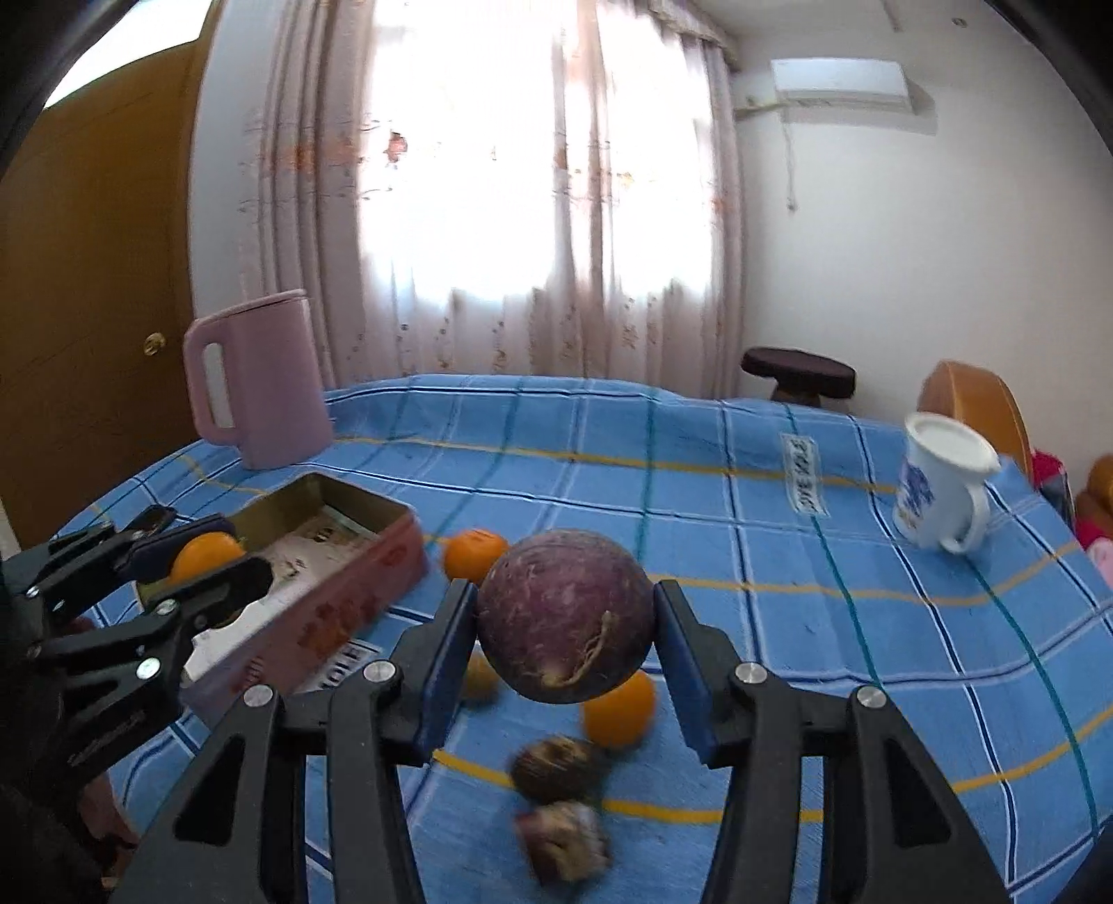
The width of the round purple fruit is 46 millimetres.
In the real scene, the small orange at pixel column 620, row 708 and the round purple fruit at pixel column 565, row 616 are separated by 104 millimetres, point to point.
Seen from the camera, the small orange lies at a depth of 167 millimetres.
